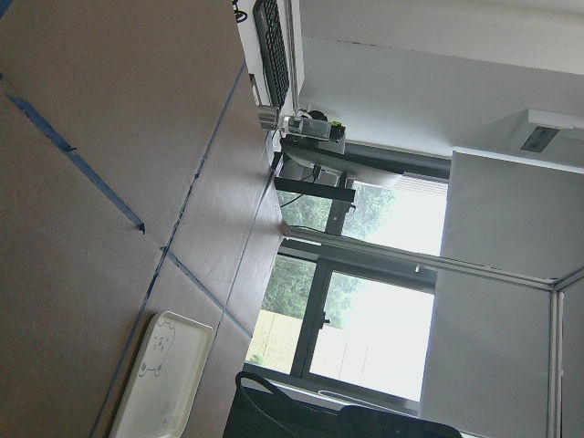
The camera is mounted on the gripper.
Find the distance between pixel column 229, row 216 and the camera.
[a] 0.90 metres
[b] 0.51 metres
a
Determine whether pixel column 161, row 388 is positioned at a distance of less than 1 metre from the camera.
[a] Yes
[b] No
a
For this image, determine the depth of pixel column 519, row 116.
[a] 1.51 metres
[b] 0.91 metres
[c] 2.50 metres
c
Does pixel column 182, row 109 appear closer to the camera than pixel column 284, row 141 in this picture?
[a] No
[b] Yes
b
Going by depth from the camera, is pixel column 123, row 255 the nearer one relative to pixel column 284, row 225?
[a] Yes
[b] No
a
